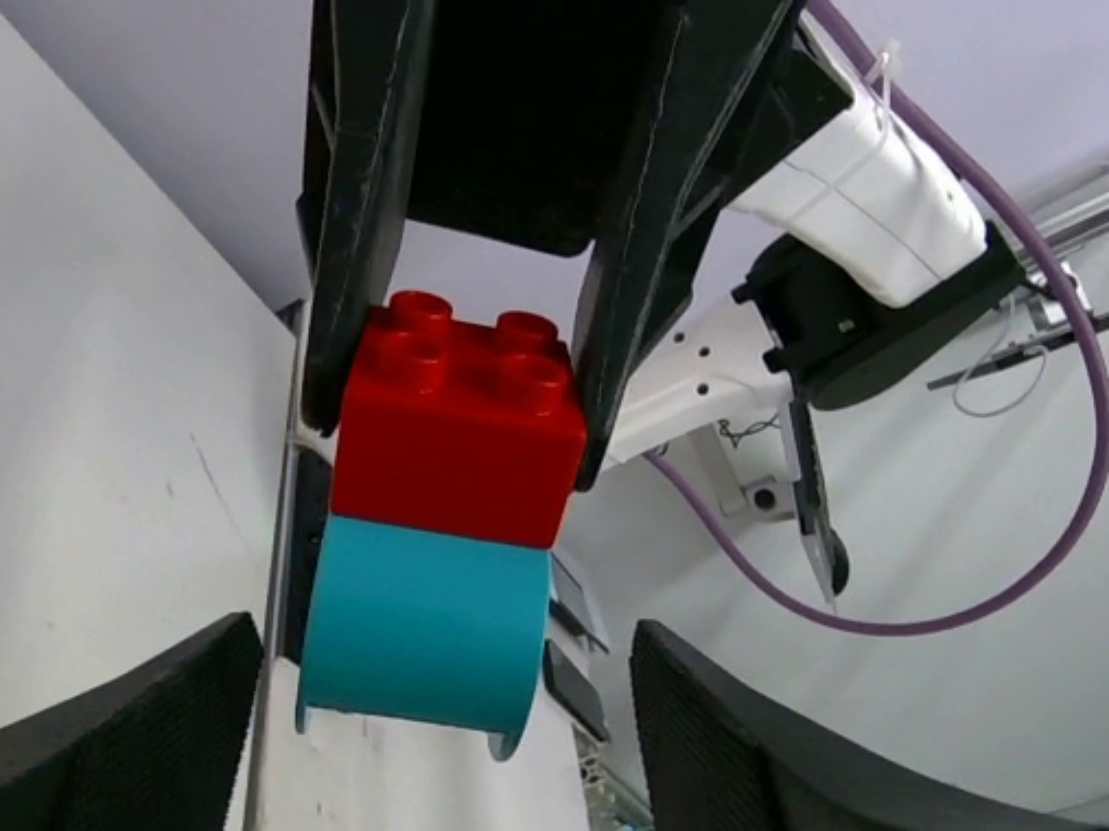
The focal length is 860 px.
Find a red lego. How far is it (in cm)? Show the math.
Location: (462, 427)
Edges: (344, 396), (582, 443)
Span in pixels = √((582 - 344)² + (443 - 396)²) = 243 px
Actual span ≈ 3.1 cm
Depth = focal length × actual span / span in pixels = 860 × 3.1 / 243 = 11.0 cm
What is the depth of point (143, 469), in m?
0.497
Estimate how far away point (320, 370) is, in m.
0.118
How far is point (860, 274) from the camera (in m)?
0.411
